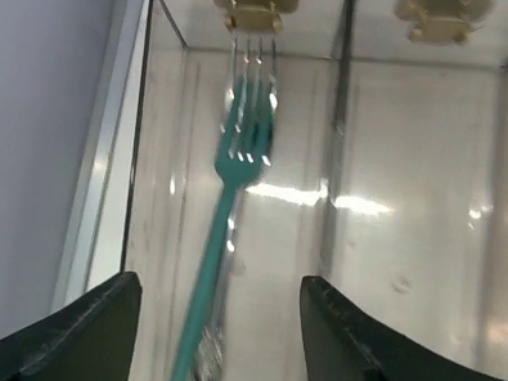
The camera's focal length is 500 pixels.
forward TCP travel left to the teal fork at <247, 129>: 11.6 centimetres
hand lateral shift for the teal fork at <247, 129>: right: 1.0 centimetres
